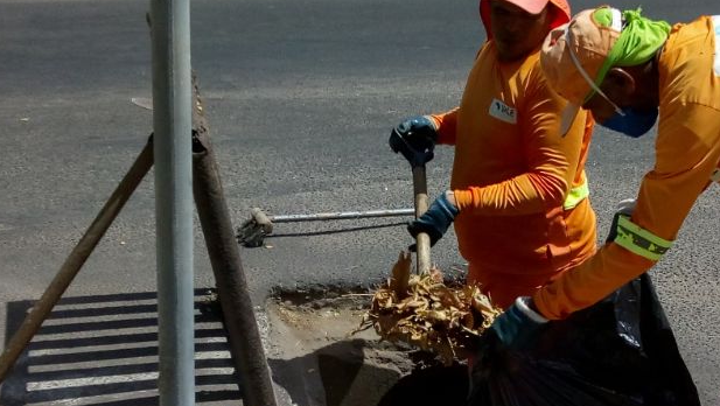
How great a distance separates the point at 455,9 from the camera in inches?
379

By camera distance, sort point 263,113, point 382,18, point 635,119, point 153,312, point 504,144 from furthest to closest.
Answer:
1. point 382,18
2. point 263,113
3. point 153,312
4. point 504,144
5. point 635,119

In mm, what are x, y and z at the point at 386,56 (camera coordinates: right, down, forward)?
(189, -1000, 8470)

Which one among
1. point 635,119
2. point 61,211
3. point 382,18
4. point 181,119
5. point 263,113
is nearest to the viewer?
point 181,119

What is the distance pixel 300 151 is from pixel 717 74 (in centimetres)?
391

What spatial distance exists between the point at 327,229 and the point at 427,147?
1527mm

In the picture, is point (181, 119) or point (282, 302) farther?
point (282, 302)

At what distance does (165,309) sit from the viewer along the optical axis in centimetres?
275

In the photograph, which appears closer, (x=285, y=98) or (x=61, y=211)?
(x=61, y=211)

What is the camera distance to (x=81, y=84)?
782 cm

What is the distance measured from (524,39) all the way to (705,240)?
2.43 metres

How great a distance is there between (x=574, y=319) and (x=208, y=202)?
44.3 inches

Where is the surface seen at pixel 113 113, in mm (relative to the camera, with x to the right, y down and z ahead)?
(-1433, -516, 7334)

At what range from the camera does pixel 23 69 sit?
813cm

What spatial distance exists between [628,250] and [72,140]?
444 centimetres

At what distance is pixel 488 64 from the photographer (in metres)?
3.96

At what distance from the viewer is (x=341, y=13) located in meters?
9.63

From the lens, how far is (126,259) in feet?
18.2

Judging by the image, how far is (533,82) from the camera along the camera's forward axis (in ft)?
12.4

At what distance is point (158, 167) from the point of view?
8.74 feet

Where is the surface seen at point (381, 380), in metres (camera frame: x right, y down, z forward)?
(0.09, 0.73, 4.96)

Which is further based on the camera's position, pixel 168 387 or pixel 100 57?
pixel 100 57

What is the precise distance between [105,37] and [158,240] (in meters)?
6.38
